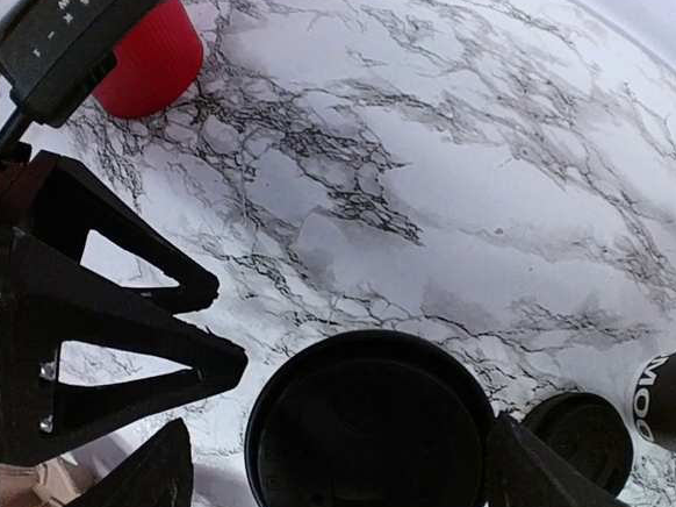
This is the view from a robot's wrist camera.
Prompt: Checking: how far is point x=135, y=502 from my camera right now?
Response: 6 cm

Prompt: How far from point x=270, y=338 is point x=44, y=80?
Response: 20 cm

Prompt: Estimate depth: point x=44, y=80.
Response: 6 cm

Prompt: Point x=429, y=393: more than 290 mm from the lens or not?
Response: no

